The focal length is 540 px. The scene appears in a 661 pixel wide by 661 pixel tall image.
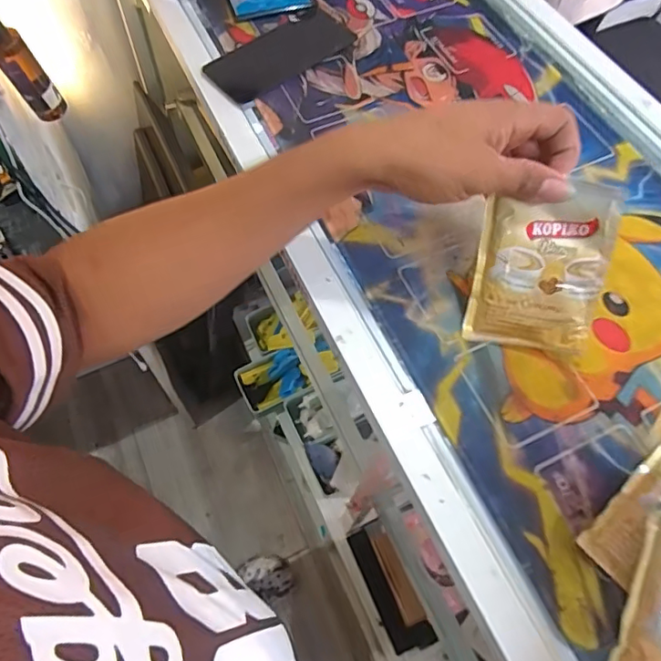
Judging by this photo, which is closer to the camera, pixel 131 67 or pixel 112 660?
pixel 112 660

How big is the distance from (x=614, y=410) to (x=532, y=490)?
88 mm

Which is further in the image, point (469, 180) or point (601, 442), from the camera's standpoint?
point (601, 442)

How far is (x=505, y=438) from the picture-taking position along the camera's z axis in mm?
387

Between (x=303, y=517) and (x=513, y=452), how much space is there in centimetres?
102.5

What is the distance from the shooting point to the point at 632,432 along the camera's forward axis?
39.2 centimetres

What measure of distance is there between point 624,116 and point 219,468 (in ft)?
3.81

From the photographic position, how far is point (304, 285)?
433 millimetres

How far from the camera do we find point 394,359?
40.7 centimetres

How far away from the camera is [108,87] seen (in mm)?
998

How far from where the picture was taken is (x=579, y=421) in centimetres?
39.4

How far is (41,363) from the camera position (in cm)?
32.0

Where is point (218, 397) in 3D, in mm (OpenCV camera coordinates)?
(-294, 169, 1406)

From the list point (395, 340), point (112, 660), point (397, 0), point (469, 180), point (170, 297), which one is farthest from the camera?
point (397, 0)

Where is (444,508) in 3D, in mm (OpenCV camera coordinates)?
(74, 115, 368)

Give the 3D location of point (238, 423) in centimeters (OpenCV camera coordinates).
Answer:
(-24.0, 23.5, 140.1)

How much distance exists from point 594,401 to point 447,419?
0.11 metres

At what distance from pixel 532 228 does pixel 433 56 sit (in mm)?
271

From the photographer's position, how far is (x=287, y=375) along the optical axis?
1122 millimetres

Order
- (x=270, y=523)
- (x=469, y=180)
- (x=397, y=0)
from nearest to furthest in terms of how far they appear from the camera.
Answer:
(x=469, y=180) → (x=397, y=0) → (x=270, y=523)

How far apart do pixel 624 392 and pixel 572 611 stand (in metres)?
0.15

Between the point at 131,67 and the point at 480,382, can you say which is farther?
the point at 131,67

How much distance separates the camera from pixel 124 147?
42.59 inches
